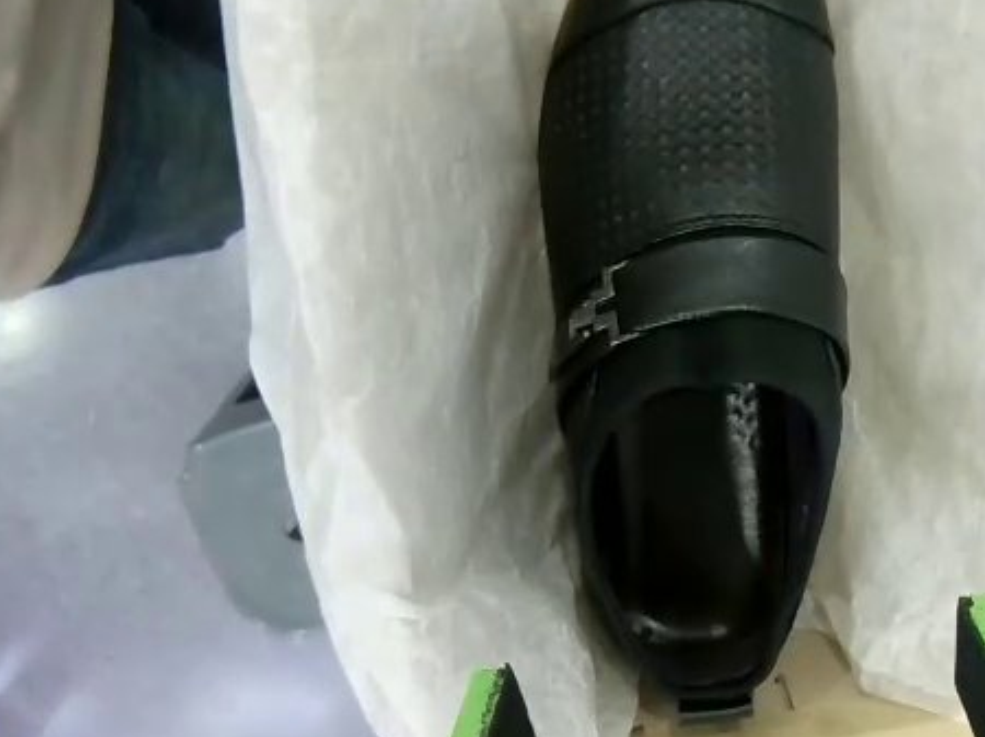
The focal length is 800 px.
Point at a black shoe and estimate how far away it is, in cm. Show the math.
Position in the image: (688, 117)
Edges: (559, 315), (843, 302)
Span in the image = sqrt((843 - 559)^2 + (315 - 302)^2) = 284 px
Actual span: about 7.4 cm
Depth = focal length * actual span / span in the image = 800 * 7.4 / 284 = 20.8 cm
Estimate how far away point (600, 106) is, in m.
0.202
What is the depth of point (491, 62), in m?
0.201
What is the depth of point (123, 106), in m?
0.352
